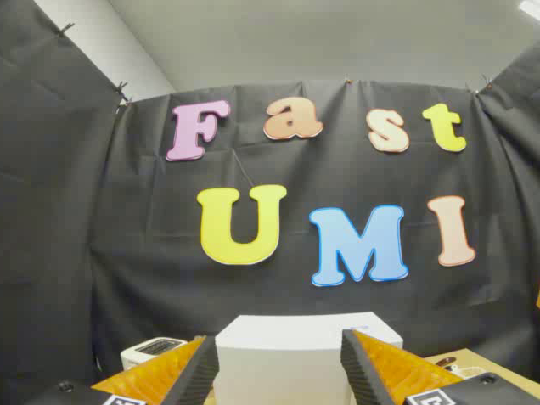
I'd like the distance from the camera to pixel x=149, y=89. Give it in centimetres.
233
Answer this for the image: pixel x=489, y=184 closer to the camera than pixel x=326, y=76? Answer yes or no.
yes
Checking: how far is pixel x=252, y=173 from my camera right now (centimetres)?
109
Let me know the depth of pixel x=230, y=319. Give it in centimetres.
89
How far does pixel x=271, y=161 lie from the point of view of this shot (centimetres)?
110
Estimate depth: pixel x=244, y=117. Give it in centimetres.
122
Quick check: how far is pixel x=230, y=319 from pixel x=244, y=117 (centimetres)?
99
